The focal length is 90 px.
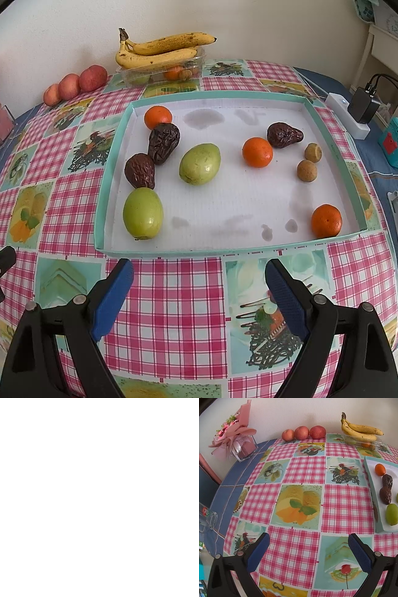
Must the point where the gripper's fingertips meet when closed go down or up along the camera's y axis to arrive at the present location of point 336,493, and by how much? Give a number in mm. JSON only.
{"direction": "up", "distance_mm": 56}

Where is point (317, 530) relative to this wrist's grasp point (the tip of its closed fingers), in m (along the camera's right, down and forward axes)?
(0.026, 0.024, 0.059)

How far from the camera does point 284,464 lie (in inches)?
12.97

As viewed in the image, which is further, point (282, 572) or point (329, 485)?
point (329, 485)

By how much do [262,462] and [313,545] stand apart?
1.263 ft

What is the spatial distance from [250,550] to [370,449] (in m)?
0.501

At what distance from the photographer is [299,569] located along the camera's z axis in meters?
0.147

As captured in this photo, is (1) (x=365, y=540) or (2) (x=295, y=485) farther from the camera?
(2) (x=295, y=485)

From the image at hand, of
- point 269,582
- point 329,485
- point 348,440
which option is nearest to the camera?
point 269,582

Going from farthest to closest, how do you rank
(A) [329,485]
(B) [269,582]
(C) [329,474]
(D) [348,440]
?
(D) [348,440]
(C) [329,474]
(A) [329,485]
(B) [269,582]

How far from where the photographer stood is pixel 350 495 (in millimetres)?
207

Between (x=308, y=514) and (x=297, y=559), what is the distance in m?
0.102

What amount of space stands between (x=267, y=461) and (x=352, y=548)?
415 millimetres

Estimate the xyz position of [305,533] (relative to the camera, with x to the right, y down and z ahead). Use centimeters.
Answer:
(1.4, 7.6, 18.8)

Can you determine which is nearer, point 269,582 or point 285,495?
point 269,582

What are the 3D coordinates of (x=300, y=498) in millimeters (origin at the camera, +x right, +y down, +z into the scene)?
(4, 2, 237)

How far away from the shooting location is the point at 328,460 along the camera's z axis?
0.937 feet

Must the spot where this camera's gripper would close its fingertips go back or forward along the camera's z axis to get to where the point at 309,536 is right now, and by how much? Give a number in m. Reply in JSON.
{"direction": "forward", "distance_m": 0.055}

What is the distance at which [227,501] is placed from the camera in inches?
12.57

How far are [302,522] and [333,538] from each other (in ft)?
0.245

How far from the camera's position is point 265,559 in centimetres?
17.0

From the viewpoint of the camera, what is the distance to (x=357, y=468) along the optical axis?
247 mm

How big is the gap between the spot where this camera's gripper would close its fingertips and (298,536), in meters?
0.073

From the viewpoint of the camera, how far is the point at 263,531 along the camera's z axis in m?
0.213

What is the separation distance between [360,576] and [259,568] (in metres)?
0.224

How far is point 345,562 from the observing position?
0.134 m

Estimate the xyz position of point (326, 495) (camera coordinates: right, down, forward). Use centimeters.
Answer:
(6.8, -0.5, 22.4)
